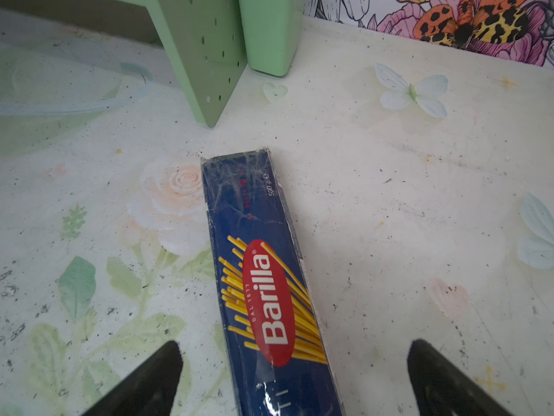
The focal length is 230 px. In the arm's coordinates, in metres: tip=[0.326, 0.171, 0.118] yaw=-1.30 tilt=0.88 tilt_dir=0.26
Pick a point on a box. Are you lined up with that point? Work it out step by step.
Box: at (257, 223)
Going straight down, the gripper lands at: (290, 342)
Error right in the picture ~ -0.028 m
Error up in the picture ~ 0.082 m
Picture right, in the arm's axes = (cos(yaw), sin(yaw)) = (cos(-1.30), sin(-1.30)) = (0.267, -0.964)
Picture up, in the arm's axes = (-sin(yaw), cos(yaw)) = (0.964, 0.267)
Move = error right * picture right + error up * picture up = -0.028 * (0.267, -0.964) + 0.082 * (0.964, 0.267) = (0.072, 0.049) m
New position = tip + move = (0.326, 0.171) + (0.072, 0.049) = (0.398, 0.220) m
Distance to move = sqrt(0.072**2 + 0.049**2) = 0.087 m
Lined up (within 0.02 m)? 0.087 >= 0.02, so no
